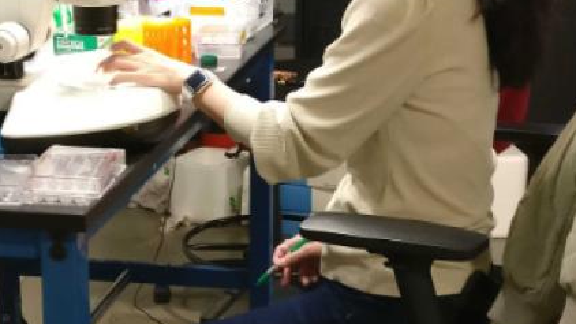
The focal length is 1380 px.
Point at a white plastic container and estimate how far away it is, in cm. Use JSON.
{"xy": [231, 3], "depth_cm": 243.9}
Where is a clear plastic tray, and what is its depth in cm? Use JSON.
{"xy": [74, 174], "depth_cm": 180.7}
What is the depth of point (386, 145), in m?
1.865
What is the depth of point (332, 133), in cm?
183.0
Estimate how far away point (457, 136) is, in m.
1.848
